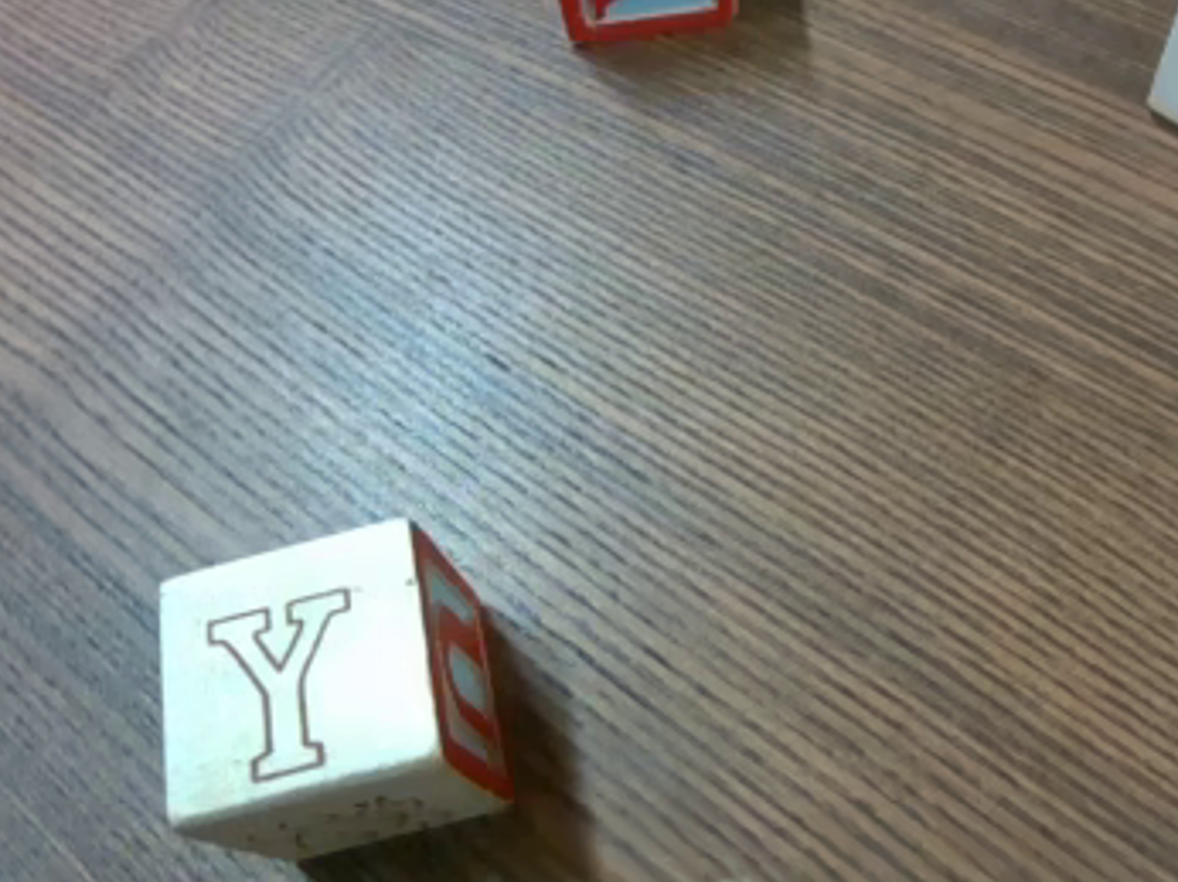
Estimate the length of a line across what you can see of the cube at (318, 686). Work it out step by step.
Real size ≈ 3.5 cm
Opposite edges: (285, 550), (357, 841)
Size in pixels = √((357 − 285)² + (841 − 550)²) = 300 px
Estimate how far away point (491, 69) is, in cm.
19.4
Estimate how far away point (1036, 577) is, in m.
0.15
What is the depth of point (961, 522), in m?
0.15
